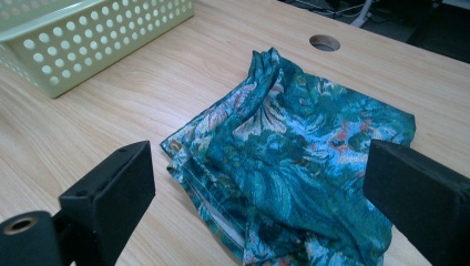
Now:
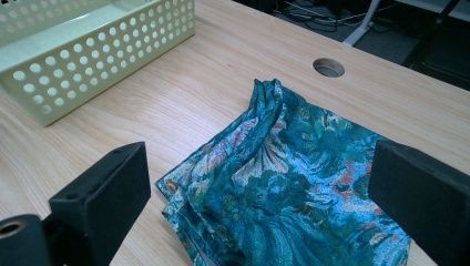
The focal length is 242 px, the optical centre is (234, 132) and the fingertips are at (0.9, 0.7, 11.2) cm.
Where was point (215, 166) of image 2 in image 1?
[217, 124]
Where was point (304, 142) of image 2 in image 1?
[301, 106]
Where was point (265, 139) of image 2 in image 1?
[263, 100]
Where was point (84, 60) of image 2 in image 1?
[89, 33]
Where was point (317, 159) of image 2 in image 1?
[314, 120]
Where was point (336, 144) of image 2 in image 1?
[332, 107]
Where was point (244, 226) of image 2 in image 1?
[245, 171]
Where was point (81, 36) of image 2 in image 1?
[86, 8]
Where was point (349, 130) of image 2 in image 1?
[344, 94]
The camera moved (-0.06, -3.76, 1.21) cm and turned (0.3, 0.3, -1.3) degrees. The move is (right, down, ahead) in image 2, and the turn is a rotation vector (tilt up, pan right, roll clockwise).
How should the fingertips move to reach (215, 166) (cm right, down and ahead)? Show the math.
Same point in image 1: (217, 124)
Lens distortion: small
Without the rotation = (217, 124) rotated by (-0.3, -0.3, 1.3) degrees = (216, 125)
Shift in y = 125 - 166 = -41 px
Pixels from centre = 125 - 132 = -7 px
Depth = (focal length * move down - pixels from centre * move ahead) / shift = (242 * (-3.76) - (-7) * 1.21) / (-41) = (-909.92 - (-8.47)) / (-41) = -901.45 / (-41) = 22.0 cm
Right of the camera = (x - centre x) * depth / focal length = (215 - 234) * 22.0 / 242 = -1.7 cm
Down from the camera = (y - centre y) * depth / focal length = (166 - 132) * 22.0 / 242 = 3.1 cm
Offset = (right, down, depth) - fingertips = (-1.7, 3.1, 22.0) - (0.9, 0.7, 11.2) = (-2.6, 2.4, 10.8) cm
If I closed now, would that point be between the fingertips? no
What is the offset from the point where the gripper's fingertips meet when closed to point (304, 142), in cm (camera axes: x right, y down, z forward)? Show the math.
Same point in image 1: (301, 106)
Lens distortion: small
Without the rotation = (301, 106) rotated by (-0.3, -0.3, 1.3) degrees = (300, 109)
Shift in y = 109 - 142 = -33 px
Pixels from centre = 109 - 132 = -23 px
Depth = (focal length * move down - pixels from centre * move ahead) / shift = (242 * (-3.76) - (-23) * 1.21) / (-33) = (-909.92 - (-27.83)) / (-33) = -882.09 / (-33) = 26.7 cm
Right of the camera = (x - centre x) * depth / focal length = (304 - 234) * 26.7 / 242 = 7.7 cm
Down from the camera = (y - centre y) * depth / focal length = (142 - 132) * 26.7 / 242 = 1.1 cm
Offset = (right, down, depth) - fingertips = (7.7, 1.1, 26.7) - (0.9, 0.7, 11.2) = (6.8, 0.4, 15.5) cm
If I closed now, would that point be between the fingertips? no
